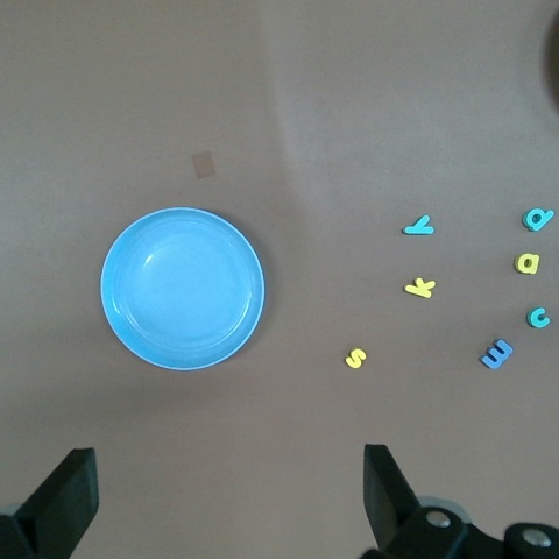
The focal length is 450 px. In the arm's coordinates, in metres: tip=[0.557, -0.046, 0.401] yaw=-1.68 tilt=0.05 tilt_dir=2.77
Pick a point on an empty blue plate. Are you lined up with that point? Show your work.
Empty blue plate: at (183, 289)
Spot straight below the gripper: (257, 291)
Gap right in the image ≈ -0.092 m
Gap up in the image ≈ 0.003 m
Image right, in the arm's axes = (cos(yaw), sin(yaw)) = (cos(-1.68), sin(-1.68)) = (-0.109, -0.994)
Image up, in the arm's axes = (-sin(yaw), cos(yaw)) = (0.994, -0.109)
Move = gap right · image right + gap up · image up = -0.092 · (-0.109, -0.994) + 0.003 · (0.994, -0.109) = (0.013, 0.091) m
Goal = tip + move = (0.557, -0.046) + (0.013, 0.091) = (0.570, 0.045) m
Length of the move = √(0.013² + 0.091²) = 0.092 m
Lined up (within 0.02 m)? 0.092 ≥ 0.02, so no
